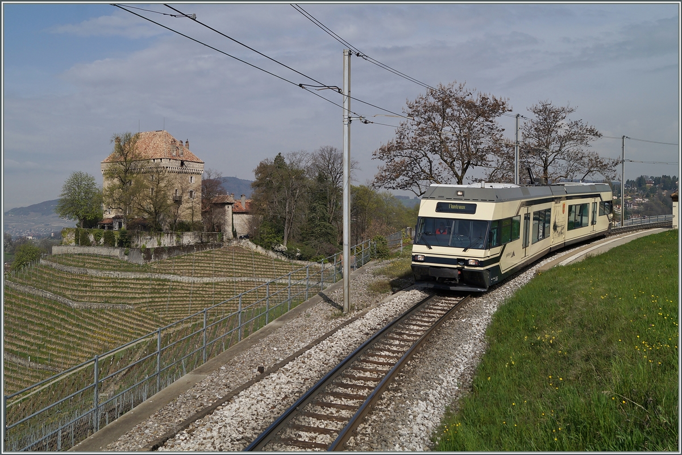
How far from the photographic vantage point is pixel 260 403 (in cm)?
804

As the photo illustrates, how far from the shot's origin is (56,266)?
6097 centimetres

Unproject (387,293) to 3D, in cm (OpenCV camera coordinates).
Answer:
(164, 233, 1720)

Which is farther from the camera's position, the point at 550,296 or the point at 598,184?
the point at 598,184

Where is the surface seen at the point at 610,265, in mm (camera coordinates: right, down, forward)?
(9127, 1291, 16656)

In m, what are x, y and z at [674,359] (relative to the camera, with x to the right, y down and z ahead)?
(4.71, 1.87, 6.93)

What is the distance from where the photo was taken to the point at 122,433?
24.2 feet

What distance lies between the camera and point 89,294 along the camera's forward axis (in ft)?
171

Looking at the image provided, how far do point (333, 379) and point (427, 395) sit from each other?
1733mm

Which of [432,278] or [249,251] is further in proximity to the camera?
[249,251]

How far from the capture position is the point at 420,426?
23.7 feet

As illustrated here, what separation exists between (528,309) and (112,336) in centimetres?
3799

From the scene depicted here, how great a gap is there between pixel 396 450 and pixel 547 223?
1570 cm

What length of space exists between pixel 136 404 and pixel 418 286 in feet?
34.9

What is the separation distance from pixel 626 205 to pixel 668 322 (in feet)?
167

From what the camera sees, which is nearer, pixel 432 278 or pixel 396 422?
pixel 396 422

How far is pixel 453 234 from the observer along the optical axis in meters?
15.0

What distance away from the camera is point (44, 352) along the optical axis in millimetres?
37594

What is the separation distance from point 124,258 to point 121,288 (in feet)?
26.2

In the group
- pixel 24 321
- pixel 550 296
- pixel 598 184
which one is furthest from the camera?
pixel 24 321

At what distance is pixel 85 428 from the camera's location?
880cm

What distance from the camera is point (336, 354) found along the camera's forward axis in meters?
10.6

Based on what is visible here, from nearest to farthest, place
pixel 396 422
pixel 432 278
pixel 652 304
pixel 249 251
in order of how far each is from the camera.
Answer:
pixel 396 422, pixel 652 304, pixel 432 278, pixel 249 251
